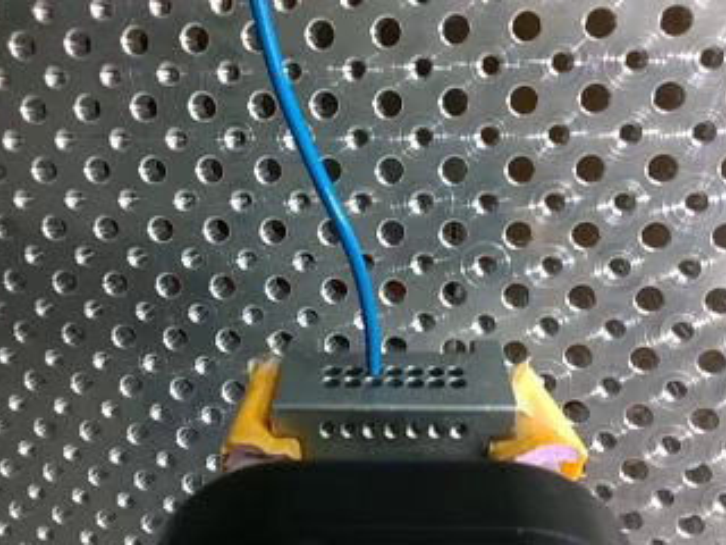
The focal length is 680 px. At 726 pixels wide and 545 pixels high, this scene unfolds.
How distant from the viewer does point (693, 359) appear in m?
0.21

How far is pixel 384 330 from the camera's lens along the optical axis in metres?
0.23

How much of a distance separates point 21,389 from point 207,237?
0.10m

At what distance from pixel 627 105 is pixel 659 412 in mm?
98

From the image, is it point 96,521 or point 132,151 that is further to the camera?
point 96,521

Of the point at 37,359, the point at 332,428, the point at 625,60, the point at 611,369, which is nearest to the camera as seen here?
the point at 332,428

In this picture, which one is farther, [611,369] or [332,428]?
[611,369]

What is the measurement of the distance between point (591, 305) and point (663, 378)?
33 millimetres

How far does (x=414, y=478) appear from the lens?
0.08 meters

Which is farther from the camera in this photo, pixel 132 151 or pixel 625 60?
pixel 132 151

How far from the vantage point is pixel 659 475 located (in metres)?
0.23

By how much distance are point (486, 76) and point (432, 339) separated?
0.281ft

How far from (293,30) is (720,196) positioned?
0.444 feet

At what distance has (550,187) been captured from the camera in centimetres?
20.7

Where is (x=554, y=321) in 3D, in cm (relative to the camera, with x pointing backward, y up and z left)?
(-22.0, -1.6, -6.2)

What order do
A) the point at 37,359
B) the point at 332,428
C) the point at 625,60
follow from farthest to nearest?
the point at 37,359 → the point at 625,60 → the point at 332,428

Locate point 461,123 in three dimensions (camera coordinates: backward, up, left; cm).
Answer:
(-20.7, 4.5, -3.0)

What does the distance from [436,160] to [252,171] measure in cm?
6.0

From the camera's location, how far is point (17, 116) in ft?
0.78

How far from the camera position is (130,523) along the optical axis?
0.28m

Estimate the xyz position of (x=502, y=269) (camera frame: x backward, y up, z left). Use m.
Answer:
(-0.217, 0.001, -0.045)

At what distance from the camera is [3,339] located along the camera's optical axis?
0.867 ft

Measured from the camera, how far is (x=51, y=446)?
27.5 cm
